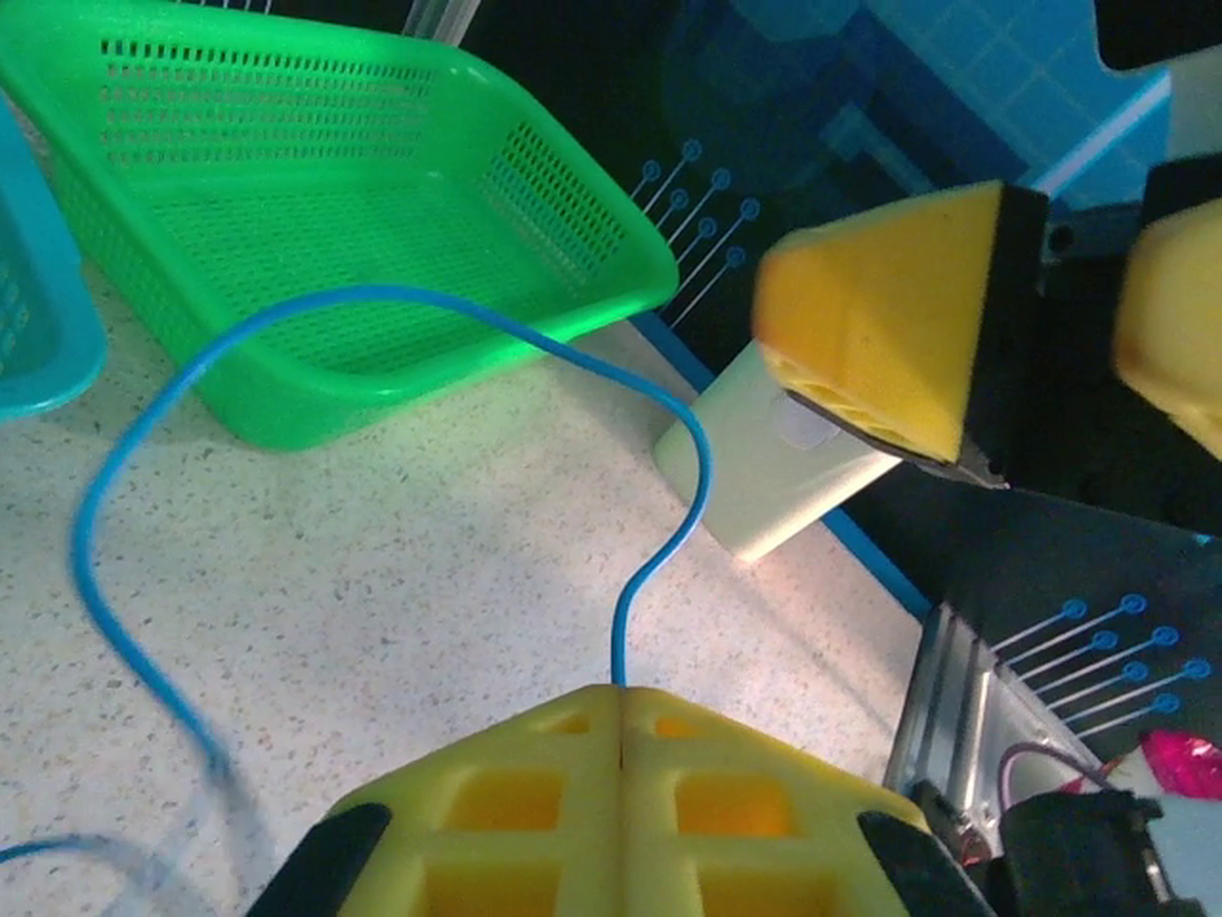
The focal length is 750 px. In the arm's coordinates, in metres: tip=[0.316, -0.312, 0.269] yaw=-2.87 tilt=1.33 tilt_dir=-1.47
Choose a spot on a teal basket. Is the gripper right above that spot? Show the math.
Teal basket: at (52, 342)
Spot straight below the gripper: below the picture
Error right in the picture ~ -0.129 m
Error up in the picture ~ 0.158 m
Picture right, in the arm's axes = (cos(yaw), sin(yaw)) = (cos(-2.87), sin(-2.87)) = (-0.963, -0.268)
Picture up, in the arm's axes = (-sin(yaw), cos(yaw)) = (0.268, -0.963)
Move = error right * picture right + error up * picture up = -0.129 * (-0.963, -0.268) + 0.158 * (0.268, -0.963) = (0.167, -0.118) m
New position = tip + move = (0.316, -0.312) + (0.167, -0.118) = (0.483, -0.430) m
Length of the move = sqrt(0.167**2 + (-0.118)**2) = 0.204 m
Lined up (within 0.02 m)? 0.204 >= 0.02, so no
